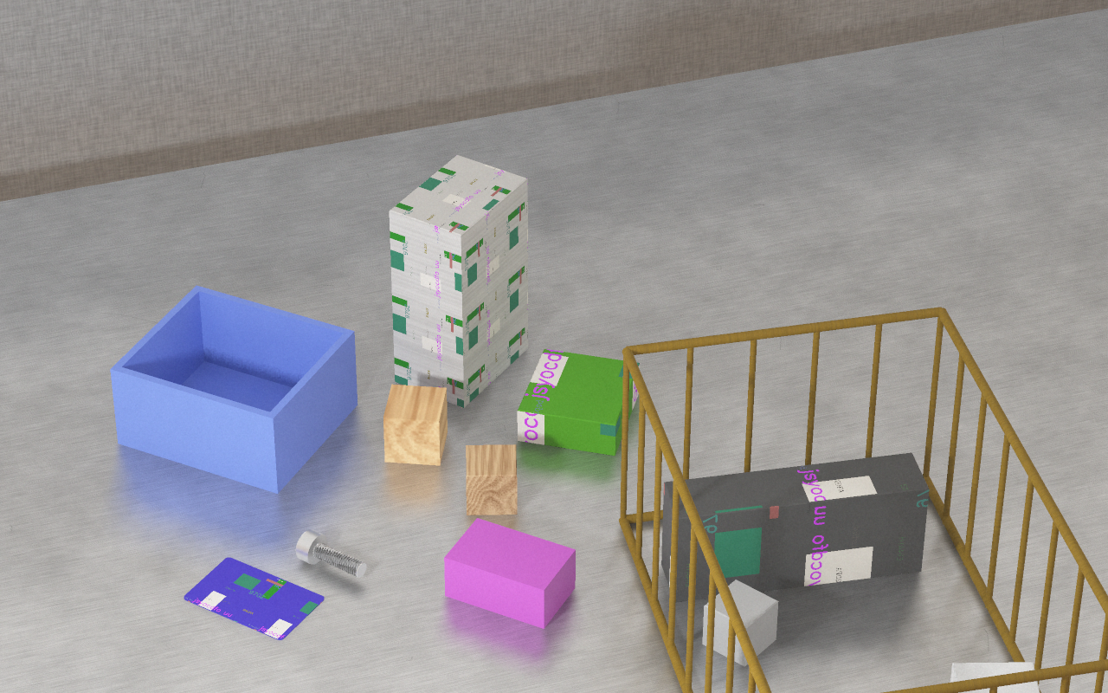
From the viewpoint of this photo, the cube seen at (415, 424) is 7.3 feet away.
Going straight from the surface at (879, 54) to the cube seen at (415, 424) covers 2.4 feet.
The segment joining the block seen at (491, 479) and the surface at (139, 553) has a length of 0.8 feet.
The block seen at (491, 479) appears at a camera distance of 7.1 feet.
